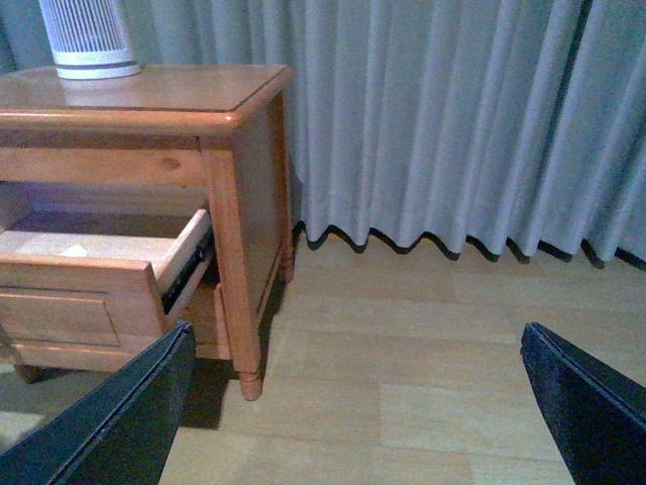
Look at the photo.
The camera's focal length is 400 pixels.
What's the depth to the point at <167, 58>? 887 mm or so.
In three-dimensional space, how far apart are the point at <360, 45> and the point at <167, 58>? Somewhere around 430 mm.
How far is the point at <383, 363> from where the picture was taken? Estimated at 785 mm.
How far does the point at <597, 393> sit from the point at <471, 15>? About 922 mm apart.
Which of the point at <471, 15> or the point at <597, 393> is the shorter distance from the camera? The point at <597, 393> is nearer the lens.
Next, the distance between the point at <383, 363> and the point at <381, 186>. Just about 477 mm.
